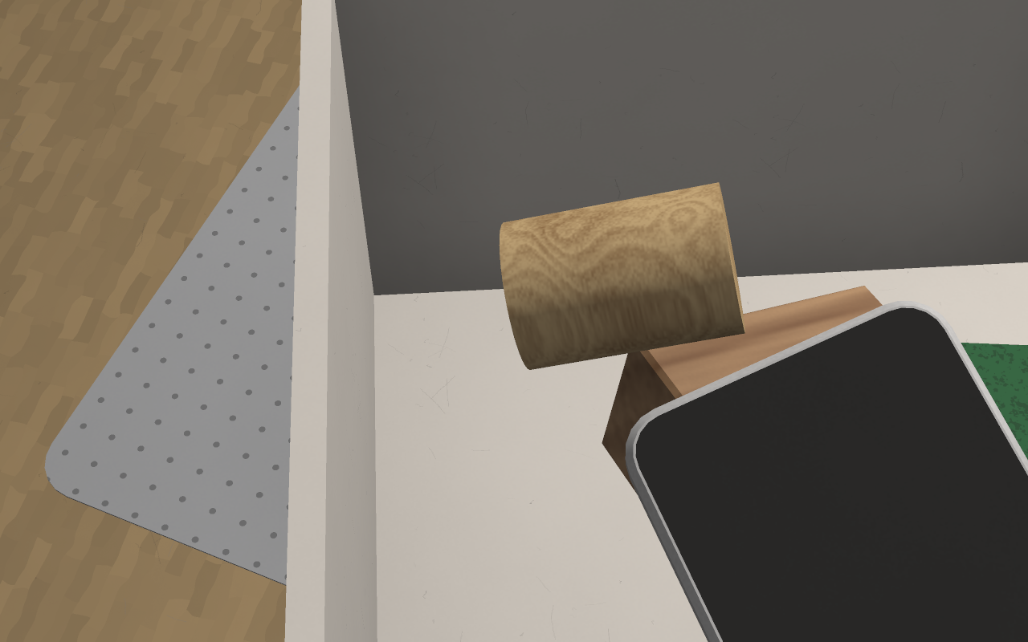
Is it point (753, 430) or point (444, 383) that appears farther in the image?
point (444, 383)

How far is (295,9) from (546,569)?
1.05 m

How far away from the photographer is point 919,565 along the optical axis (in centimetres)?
29.0

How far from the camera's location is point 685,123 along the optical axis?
38.4 centimetres

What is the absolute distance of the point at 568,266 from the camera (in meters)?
0.31

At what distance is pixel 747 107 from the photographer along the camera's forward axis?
381mm

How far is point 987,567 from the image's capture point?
289 millimetres

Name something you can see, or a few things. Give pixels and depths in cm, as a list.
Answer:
- cylinder (621, 278): 30.7 cm

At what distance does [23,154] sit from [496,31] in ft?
3.27

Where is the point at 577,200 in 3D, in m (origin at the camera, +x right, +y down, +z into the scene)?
(0.016, -0.031, 0.406)

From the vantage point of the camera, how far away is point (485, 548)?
1.280 feet

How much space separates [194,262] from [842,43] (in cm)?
19.2

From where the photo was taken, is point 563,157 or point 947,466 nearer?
point 947,466

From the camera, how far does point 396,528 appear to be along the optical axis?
0.39 metres

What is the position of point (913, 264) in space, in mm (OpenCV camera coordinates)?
(112, -16, 438)

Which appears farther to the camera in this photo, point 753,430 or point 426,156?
point 426,156

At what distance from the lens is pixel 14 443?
3.651ft

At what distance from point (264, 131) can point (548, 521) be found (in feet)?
3.07
